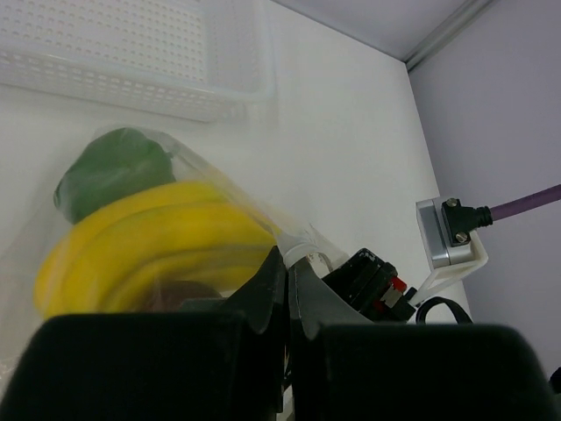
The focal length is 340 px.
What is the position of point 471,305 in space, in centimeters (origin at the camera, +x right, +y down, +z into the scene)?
(33.5, 17.0, 61.1)

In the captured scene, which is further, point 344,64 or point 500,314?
point 344,64

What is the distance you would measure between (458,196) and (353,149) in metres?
0.251

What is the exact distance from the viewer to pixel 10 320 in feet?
0.907

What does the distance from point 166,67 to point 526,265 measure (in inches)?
24.19

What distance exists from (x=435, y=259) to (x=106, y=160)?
30.1 cm

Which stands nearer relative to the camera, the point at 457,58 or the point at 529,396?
the point at 529,396

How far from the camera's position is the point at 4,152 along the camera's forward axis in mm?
316

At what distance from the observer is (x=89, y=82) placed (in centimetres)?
32.0

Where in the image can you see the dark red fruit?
(180,293)

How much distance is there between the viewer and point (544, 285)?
52.0 cm

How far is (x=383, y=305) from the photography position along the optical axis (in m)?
0.162

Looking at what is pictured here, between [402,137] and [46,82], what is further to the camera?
[402,137]

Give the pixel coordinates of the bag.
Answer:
[224,188]

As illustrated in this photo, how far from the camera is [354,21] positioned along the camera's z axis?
0.683 meters

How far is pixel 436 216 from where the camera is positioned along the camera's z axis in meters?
0.192

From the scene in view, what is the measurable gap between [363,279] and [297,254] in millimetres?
45

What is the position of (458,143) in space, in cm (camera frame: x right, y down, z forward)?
(34.2, -13.4, 67.1)

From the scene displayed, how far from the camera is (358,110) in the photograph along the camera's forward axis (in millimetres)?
617
